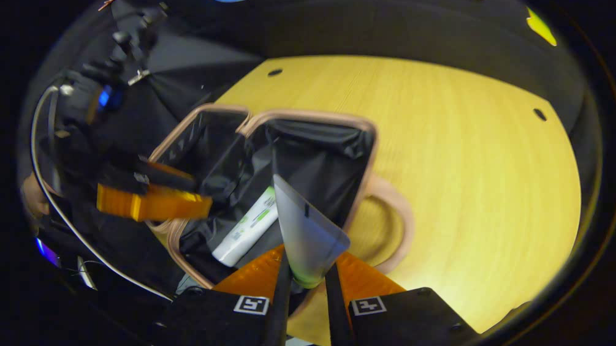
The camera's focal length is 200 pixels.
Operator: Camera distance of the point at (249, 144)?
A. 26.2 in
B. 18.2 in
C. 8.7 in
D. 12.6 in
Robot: D
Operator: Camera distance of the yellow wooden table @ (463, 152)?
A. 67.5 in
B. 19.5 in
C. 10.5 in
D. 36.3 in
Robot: C
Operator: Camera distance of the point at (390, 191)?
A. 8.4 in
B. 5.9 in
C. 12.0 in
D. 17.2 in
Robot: A
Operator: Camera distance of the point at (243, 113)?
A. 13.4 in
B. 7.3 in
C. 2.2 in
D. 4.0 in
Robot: A
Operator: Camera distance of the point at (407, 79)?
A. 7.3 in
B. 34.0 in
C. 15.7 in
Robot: C
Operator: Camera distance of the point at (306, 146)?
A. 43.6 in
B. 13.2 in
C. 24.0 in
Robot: B
